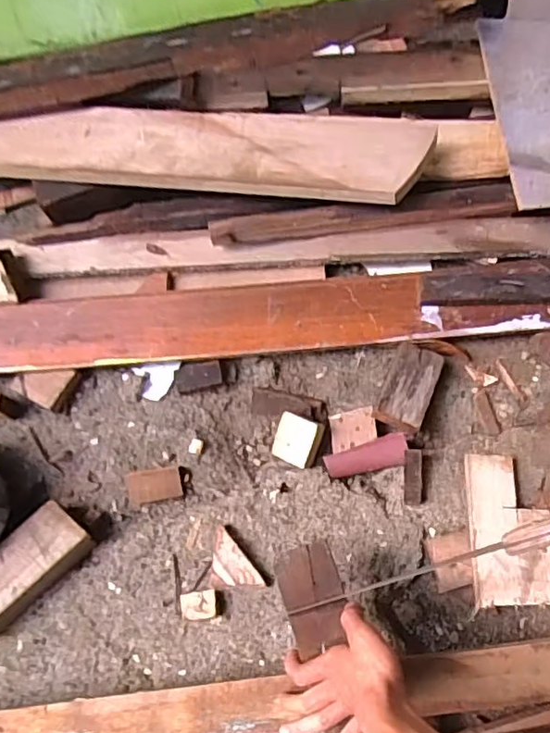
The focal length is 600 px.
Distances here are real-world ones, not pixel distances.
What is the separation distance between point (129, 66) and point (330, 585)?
0.630 metres

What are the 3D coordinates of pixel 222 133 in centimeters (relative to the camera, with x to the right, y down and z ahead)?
(-5.0, -26.2, 80.1)

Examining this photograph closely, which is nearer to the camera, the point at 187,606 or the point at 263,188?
the point at 187,606

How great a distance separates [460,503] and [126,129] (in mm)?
604

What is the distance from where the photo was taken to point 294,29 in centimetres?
77.1

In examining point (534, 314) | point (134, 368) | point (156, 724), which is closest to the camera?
point (156, 724)

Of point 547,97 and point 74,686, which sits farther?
point 547,97

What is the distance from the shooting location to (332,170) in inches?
29.61

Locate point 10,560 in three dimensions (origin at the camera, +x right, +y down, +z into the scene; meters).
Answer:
(-0.287, 0.223, 0.697)

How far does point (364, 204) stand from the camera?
75.3 centimetres

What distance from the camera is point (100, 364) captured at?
30.67 inches

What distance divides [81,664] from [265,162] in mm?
615

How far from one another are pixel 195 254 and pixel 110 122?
7.26 inches

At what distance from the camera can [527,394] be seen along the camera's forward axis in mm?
726

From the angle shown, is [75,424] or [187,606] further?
[75,424]

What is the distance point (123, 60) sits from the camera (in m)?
0.805

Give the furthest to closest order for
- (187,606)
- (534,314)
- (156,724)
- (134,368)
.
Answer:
(134,368)
(534,314)
(187,606)
(156,724)

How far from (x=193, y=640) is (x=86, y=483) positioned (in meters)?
0.233

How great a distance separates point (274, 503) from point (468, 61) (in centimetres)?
61.5

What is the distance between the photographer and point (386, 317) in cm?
74.9

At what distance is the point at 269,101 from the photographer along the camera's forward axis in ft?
2.796

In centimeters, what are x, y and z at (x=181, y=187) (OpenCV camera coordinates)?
(-9.8, -19.7, 79.2)

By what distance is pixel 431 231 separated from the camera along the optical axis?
0.776 meters
